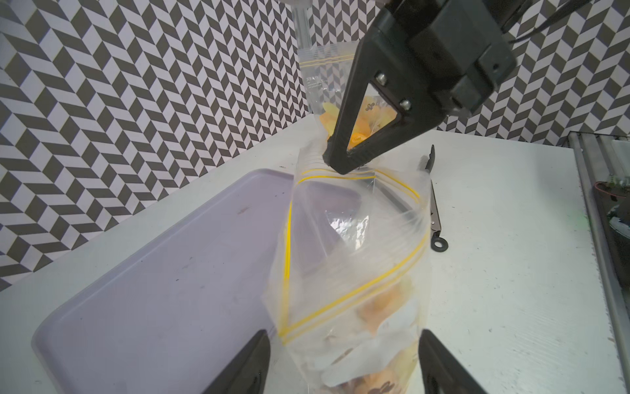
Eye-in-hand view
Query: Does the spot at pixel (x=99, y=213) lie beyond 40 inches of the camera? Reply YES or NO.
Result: NO.
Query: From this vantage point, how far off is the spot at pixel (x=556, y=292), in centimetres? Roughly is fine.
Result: 24 centimetres.
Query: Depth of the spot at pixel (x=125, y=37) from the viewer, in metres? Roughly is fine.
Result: 0.39 metres.
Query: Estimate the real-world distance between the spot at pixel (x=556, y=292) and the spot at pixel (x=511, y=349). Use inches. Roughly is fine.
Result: 4 inches.
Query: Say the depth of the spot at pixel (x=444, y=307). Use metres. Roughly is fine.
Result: 0.24 metres.
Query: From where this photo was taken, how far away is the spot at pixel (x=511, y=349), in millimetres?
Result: 206 millimetres.
